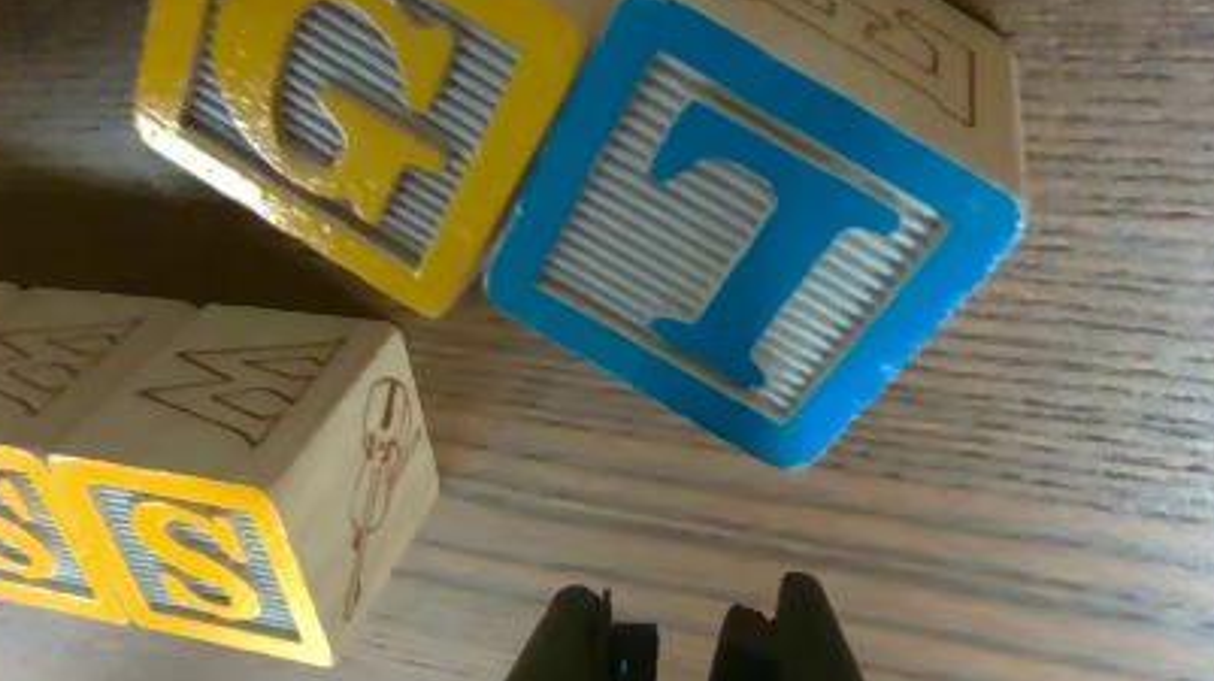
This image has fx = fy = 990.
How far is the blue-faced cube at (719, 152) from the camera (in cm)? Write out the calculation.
Physical span ≈ 3.0 cm
Opposite edges: (583, 73), (966, 295)
Apparent span = √((966 − 583)² + (295 − 73)²) = 443 px
Distance from the camera = focal length × physical span / apparent span = 990 × 3.0 / 443 = 6.7 cm
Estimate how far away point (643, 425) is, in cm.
12.2
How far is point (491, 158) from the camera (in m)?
0.071
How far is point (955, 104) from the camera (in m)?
0.068
